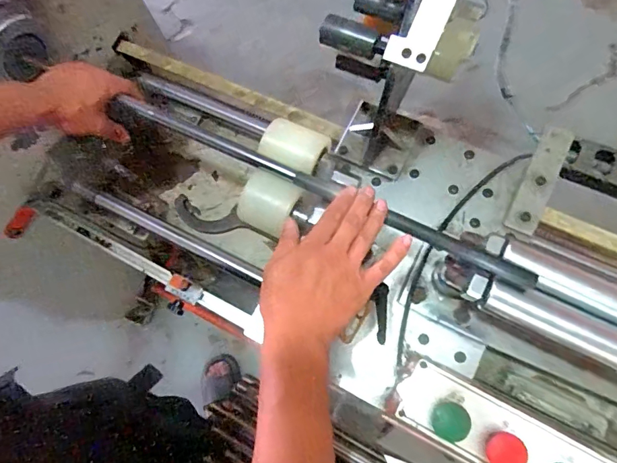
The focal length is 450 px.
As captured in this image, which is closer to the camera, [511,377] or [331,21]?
[331,21]

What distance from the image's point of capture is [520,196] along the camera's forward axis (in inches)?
25.98

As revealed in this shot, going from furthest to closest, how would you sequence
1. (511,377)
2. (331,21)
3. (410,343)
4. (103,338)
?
(103,338) → (511,377) → (410,343) → (331,21)

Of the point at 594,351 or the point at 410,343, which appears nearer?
the point at 594,351

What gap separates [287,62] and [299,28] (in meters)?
0.130

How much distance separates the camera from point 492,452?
0.489 m

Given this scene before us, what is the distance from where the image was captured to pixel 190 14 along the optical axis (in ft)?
5.527

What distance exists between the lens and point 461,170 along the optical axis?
69.2cm

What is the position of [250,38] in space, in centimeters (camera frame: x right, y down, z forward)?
(-22.3, -73.1, 168.8)

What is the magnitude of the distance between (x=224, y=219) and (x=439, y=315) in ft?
1.235

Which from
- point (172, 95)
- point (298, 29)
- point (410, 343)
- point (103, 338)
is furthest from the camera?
point (298, 29)

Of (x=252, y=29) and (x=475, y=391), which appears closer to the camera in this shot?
(x=475, y=391)

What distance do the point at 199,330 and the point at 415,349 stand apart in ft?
2.900

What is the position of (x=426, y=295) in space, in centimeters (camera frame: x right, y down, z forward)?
(15.6, 8.6, 62.3)

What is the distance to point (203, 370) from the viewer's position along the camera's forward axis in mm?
1330

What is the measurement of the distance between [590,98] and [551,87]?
21.4 cm

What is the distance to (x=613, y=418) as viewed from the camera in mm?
660

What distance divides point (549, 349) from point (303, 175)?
383mm

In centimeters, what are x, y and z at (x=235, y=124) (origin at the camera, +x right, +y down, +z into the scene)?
(-13.1, -19.0, 79.8)

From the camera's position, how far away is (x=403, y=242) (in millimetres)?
467

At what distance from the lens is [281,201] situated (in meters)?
0.522

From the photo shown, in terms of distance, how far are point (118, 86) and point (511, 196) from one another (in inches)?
21.68

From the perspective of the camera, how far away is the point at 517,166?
0.663 metres
